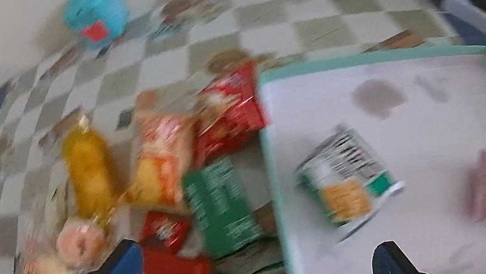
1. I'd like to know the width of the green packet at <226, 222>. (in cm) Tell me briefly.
From the image, the width of the green packet at <226, 222> is estimated at 4.1 centimetres.
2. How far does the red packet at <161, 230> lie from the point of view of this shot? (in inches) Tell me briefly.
The red packet at <161, 230> is at a depth of 8.3 inches.
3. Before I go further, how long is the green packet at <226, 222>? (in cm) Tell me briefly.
The estimated length of the green packet at <226, 222> is 6.8 centimetres.
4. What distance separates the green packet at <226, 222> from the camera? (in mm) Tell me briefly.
In camera coordinates, the green packet at <226, 222> has a depth of 195 millimetres.
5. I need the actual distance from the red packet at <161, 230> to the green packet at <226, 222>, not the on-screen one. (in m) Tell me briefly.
Straight-line distance, the red packet at <161, 230> to the green packet at <226, 222>: 0.058 metres.
